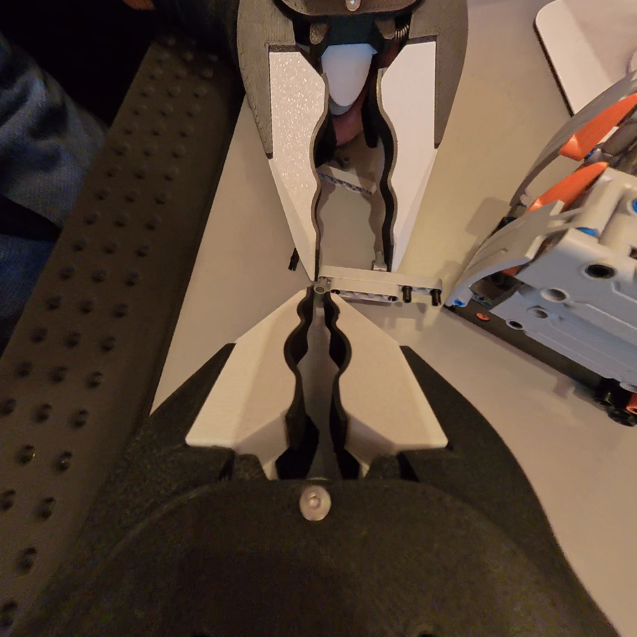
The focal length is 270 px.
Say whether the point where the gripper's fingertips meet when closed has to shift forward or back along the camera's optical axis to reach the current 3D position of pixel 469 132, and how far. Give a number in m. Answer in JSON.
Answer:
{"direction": "forward", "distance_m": 0.053}

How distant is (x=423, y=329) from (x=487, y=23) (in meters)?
0.296

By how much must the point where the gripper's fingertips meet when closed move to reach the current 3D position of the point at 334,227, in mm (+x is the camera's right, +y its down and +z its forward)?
(11, -51, 42)

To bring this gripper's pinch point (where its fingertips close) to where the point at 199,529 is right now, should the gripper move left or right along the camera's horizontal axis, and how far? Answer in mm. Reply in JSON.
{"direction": "left", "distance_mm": 21}

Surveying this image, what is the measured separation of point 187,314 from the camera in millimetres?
185

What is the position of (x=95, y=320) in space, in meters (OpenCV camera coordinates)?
(-0.141, 0.001, 0.169)

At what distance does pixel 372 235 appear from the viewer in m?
0.189

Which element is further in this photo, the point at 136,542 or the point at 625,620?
the point at 625,620

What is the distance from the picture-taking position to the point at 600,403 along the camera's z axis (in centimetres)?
14.1

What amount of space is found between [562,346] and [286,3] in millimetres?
183

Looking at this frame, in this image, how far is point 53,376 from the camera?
15.9 cm

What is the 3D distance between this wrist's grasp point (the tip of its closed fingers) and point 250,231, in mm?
87

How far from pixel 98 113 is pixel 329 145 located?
0.297 m

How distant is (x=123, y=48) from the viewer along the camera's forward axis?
25.8 centimetres

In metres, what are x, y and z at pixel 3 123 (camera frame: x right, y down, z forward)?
(-0.217, -0.134, 0.184)

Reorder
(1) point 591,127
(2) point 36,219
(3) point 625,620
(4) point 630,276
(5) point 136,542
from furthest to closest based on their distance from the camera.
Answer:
(2) point 36,219 → (3) point 625,620 → (1) point 591,127 → (4) point 630,276 → (5) point 136,542

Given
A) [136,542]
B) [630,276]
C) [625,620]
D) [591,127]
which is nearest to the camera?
[136,542]

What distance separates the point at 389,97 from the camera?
0.400ft

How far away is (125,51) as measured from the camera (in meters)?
0.260

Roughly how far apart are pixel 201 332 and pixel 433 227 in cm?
17.4

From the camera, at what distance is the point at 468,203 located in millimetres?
187

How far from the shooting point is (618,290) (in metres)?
0.072

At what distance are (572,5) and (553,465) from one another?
37.0 cm

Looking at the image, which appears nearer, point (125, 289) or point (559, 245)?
point (559, 245)

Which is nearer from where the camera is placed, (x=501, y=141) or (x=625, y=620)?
(x=625, y=620)

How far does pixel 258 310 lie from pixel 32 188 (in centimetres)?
19.2

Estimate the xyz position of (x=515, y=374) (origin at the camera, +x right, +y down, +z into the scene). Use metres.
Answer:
(0.111, 0.031, 0.150)
